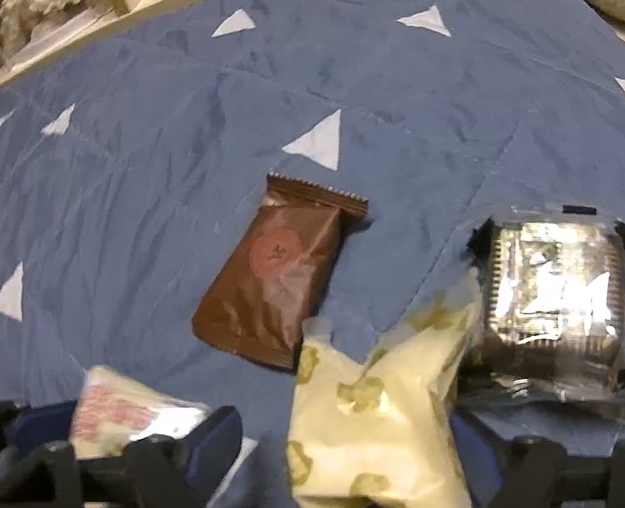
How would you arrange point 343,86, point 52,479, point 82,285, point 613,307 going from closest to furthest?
point 52,479 → point 613,307 → point 82,285 → point 343,86

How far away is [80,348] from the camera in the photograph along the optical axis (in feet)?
0.715

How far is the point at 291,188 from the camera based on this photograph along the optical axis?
0.229 metres

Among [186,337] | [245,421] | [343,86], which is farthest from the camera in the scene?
[343,86]

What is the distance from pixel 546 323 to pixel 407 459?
6.9cm

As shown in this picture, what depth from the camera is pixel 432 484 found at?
0.361ft

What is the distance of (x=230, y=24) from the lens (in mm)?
350

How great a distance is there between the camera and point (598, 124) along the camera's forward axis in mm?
215

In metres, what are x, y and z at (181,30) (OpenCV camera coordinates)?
(-0.115, -0.198, 0.366)

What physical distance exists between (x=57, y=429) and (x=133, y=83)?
0.265 metres

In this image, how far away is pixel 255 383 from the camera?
0.621 ft

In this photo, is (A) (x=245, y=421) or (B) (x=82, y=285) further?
(B) (x=82, y=285)

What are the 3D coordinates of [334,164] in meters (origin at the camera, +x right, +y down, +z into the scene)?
(0.011, -0.047, 0.242)

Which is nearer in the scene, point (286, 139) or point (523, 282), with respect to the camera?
point (523, 282)

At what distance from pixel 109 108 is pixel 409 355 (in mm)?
304

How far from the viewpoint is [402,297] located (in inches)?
7.68

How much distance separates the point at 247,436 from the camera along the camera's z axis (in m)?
0.176

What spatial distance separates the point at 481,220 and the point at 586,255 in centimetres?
6.0

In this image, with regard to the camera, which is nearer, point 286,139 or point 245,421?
point 245,421

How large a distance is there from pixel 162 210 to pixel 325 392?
163 millimetres

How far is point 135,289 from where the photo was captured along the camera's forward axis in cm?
23.0

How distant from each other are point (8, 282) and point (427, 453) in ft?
0.892

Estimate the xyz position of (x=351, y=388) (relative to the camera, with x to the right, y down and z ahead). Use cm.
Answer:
(1.1, 3.8, 13.0)
